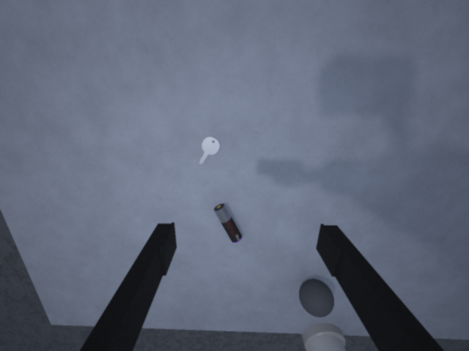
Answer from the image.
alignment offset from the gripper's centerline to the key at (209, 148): 4 cm left and 1 cm up
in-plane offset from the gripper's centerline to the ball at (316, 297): 14 cm right and 25 cm down
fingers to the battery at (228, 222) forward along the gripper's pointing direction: 18 cm
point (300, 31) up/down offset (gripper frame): 16 cm up
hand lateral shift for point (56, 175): 29 cm left
